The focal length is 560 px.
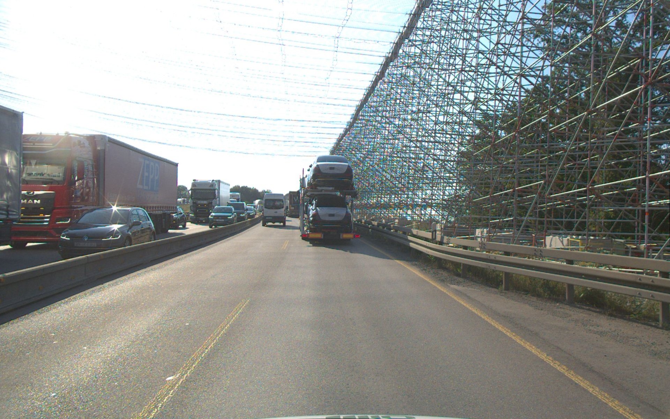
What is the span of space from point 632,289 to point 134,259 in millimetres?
11260

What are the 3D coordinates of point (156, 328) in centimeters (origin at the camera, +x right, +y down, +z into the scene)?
(-233, 147, 712)

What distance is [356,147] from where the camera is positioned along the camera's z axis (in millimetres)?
79601

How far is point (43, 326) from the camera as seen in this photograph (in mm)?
7169

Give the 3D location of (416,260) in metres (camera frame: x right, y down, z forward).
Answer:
(2.37, 1.61, 17.51)

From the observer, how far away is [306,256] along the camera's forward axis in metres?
18.2

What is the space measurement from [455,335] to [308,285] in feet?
15.4

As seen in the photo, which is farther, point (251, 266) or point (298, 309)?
point (251, 266)

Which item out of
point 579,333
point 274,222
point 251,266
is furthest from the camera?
point 274,222

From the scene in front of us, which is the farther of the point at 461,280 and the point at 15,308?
the point at 461,280

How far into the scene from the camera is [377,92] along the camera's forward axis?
6218 cm

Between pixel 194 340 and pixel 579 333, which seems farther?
pixel 579 333

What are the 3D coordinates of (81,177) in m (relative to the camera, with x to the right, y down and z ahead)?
(-8.67, -0.90, 18.83)

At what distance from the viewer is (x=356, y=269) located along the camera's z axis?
571 inches

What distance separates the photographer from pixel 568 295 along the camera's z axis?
9.96 metres

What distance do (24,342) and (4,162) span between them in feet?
34.7

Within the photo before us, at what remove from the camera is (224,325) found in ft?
24.2

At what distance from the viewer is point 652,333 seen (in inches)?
284

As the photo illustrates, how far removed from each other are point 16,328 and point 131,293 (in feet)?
9.16

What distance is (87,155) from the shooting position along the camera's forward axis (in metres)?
20.1

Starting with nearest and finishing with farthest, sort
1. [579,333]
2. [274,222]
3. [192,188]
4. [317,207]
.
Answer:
[579,333] < [317,207] < [274,222] < [192,188]

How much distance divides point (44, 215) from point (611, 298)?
16968mm

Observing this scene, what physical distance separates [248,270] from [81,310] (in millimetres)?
5668
